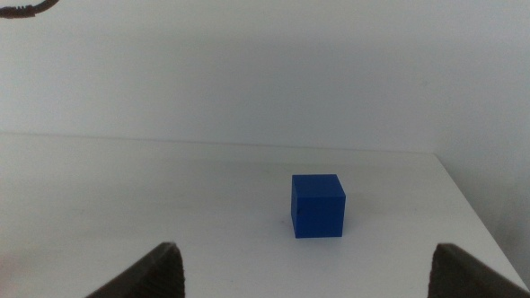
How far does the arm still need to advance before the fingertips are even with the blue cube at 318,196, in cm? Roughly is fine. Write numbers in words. Twenty-seven centimetres
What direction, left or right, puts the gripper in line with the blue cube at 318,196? Right
